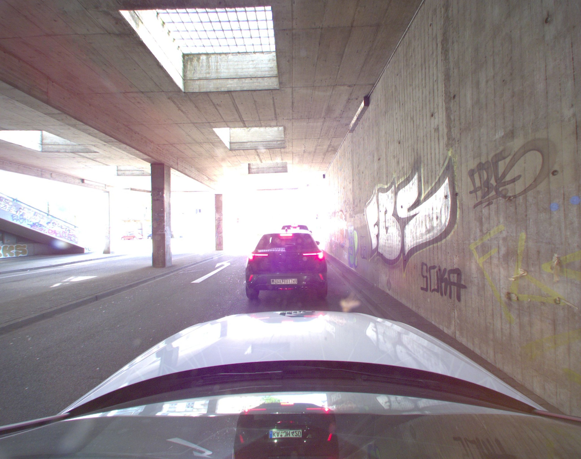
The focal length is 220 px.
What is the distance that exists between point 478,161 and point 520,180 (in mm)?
543

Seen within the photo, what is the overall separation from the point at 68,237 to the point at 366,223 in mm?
19079

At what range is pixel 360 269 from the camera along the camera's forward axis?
22.1 ft

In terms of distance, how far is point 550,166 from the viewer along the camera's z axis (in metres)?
1.74

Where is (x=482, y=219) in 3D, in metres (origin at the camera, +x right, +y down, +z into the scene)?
(2.05, -0.09, 2.36)

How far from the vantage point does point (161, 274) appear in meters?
7.25

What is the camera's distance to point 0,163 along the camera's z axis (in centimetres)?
986

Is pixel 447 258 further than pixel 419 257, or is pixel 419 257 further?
pixel 419 257

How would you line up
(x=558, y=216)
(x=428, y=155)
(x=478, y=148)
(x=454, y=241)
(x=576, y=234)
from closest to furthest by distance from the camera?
(x=576, y=234) < (x=558, y=216) < (x=478, y=148) < (x=454, y=241) < (x=428, y=155)

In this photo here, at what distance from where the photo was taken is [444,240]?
9.70ft

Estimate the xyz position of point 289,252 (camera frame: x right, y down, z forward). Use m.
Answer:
(-0.10, 0.49, 4.37)

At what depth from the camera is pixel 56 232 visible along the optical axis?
13736mm

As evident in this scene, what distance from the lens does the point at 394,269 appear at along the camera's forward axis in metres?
4.42

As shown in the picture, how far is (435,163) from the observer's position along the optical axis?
10.2 ft

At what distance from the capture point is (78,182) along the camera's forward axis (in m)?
13.4

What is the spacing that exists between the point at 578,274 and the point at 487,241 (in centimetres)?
76

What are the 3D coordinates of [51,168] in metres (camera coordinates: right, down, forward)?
(-12.49, -3.03, 11.17)

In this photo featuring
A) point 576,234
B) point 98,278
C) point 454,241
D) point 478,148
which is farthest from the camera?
point 98,278

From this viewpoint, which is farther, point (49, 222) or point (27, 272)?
point (49, 222)

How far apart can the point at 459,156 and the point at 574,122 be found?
1.09 metres

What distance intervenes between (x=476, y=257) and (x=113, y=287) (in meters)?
7.38

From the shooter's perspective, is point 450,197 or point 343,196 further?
point 343,196

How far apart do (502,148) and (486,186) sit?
38 cm
